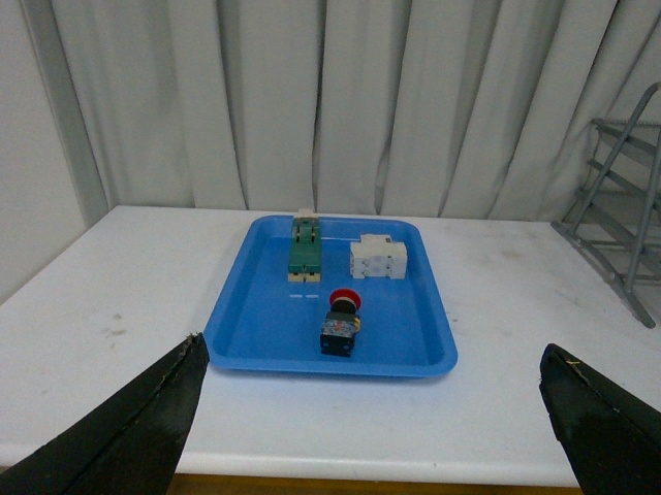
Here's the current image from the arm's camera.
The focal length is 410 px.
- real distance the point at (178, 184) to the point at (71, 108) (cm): 19
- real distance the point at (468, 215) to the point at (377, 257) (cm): 26
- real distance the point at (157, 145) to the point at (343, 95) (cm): 32
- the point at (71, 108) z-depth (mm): 637
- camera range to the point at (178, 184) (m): 0.73
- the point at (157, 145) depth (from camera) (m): 0.69
